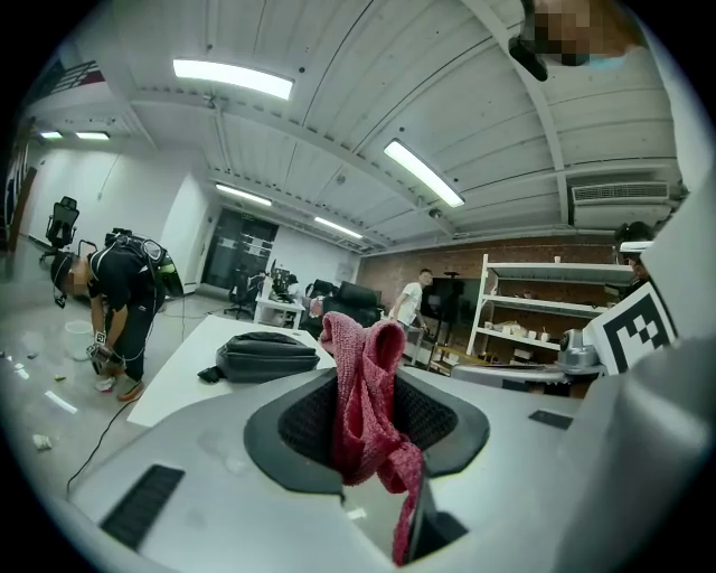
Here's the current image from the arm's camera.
1. What is the range offset of point x=469, y=213 behind point x=348, y=307? In m, please.
1.19m
2. Give me the depth of point x=481, y=375. In m, please.
0.12m
3. Give an estimate of the distance between point x=455, y=275 and point x=469, y=213. In m, please.
1.11m
4. distance point x=348, y=307 and point x=461, y=336
In m, please.
2.23m
